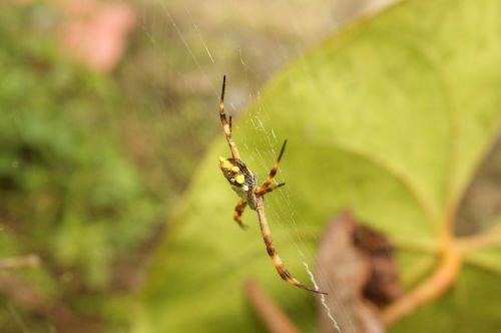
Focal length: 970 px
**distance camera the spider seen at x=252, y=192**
20.3cm

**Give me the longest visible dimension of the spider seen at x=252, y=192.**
4.6cm

